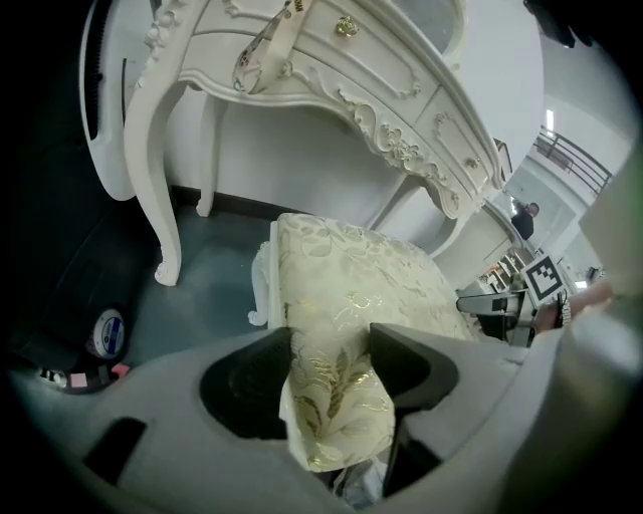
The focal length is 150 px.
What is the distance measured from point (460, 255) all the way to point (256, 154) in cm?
128.9

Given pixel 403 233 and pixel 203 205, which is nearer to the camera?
pixel 203 205

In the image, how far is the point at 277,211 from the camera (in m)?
0.756

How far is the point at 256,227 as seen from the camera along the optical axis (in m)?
0.713

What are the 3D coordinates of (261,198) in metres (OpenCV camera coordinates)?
(-0.303, -0.286, 0.687)

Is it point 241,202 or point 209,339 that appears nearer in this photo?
point 209,339

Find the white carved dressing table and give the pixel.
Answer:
[331, 71]

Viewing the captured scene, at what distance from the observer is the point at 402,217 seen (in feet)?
3.192

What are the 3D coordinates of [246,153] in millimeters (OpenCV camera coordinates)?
(-314, -423, 510)

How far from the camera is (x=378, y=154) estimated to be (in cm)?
25.5

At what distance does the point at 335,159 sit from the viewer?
0.609 meters

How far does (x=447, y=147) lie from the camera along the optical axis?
9.58 inches

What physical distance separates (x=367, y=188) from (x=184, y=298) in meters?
0.917

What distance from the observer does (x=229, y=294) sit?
457mm

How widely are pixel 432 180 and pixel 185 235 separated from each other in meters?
0.868

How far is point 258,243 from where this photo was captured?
65.4 cm

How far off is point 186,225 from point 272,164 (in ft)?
1.523

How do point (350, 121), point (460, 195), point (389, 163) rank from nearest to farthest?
point (350, 121) → point (389, 163) → point (460, 195)
